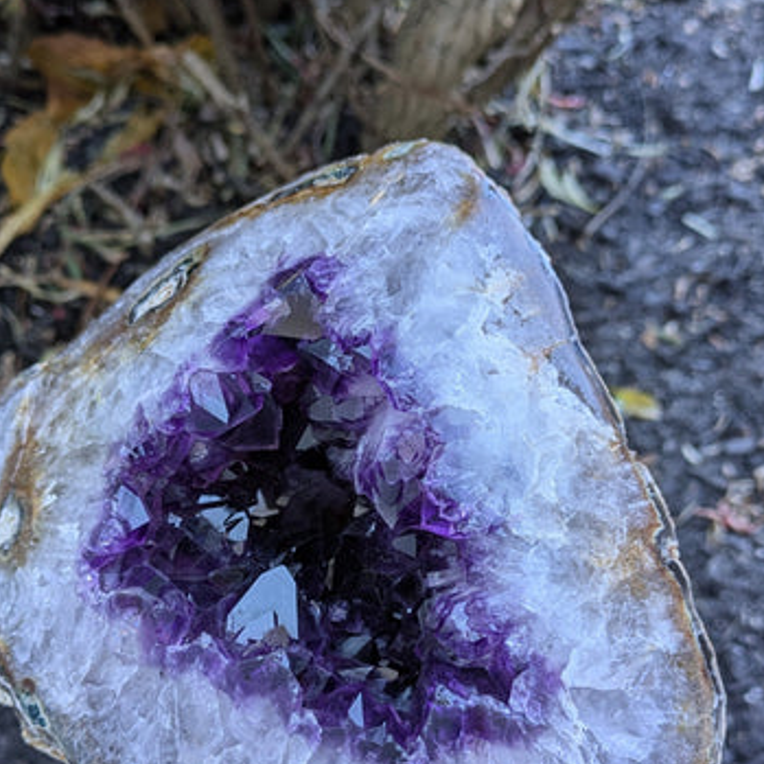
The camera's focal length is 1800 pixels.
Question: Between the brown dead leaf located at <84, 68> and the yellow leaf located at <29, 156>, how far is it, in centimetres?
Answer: around 5.5 cm

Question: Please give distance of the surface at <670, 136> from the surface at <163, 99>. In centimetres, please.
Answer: around 29.8 cm

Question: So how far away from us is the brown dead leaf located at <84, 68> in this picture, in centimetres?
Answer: around 95.6 cm

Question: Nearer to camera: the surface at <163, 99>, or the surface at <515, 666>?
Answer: the surface at <515, 666>

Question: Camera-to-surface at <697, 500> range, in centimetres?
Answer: around 95.7 cm

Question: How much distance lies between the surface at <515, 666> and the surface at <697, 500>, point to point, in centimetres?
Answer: around 34.5 cm

